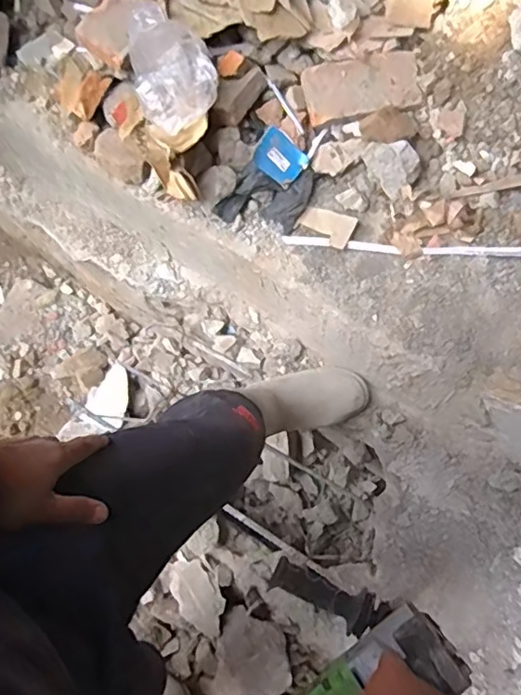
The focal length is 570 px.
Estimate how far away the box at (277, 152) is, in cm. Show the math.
Edge pixels: (260, 138), (299, 176)
True size ~ 9.4 cm
Apparent size = sqrt((299 - 260)**2 + (176 - 138)**2) = 54 px
Distance from the camera = focal length * true size / apparent size = 570 * 9.4 / 54 = 99.2 cm
